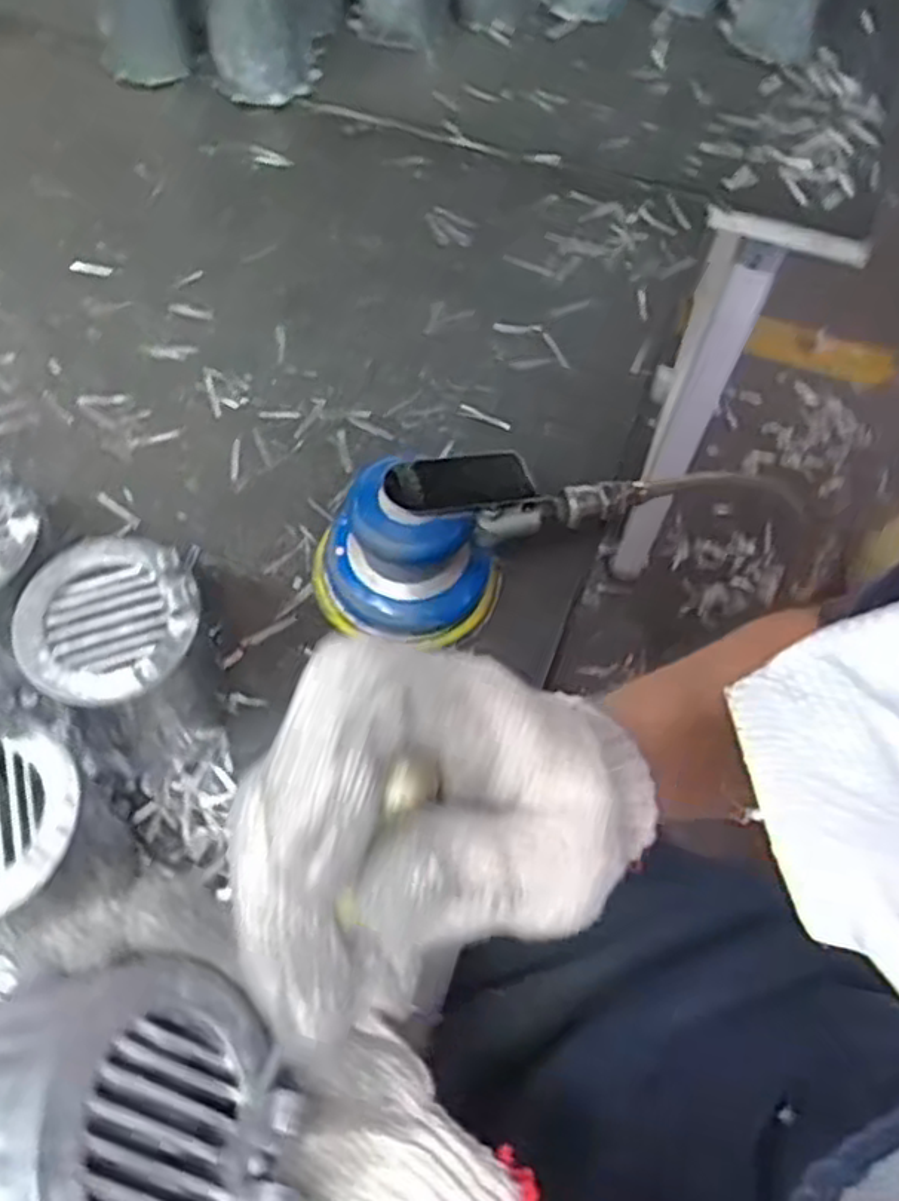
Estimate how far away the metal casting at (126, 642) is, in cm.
49.3
